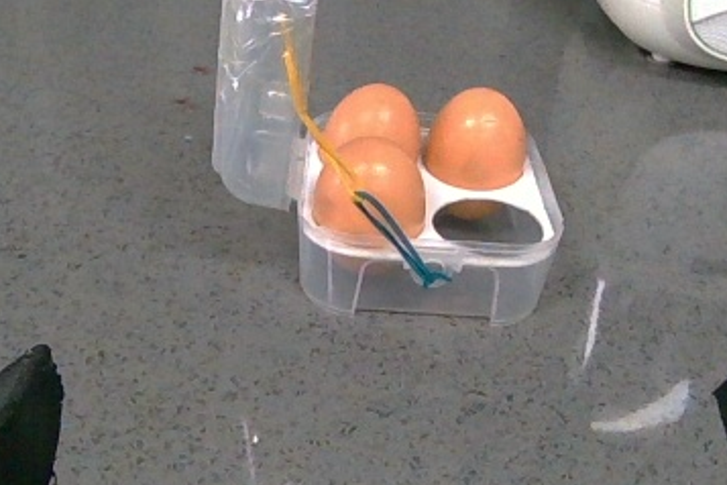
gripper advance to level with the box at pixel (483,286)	16.9 centimeters
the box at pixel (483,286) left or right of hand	right
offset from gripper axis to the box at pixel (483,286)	5.2 centimeters right / 10.6 centimeters down
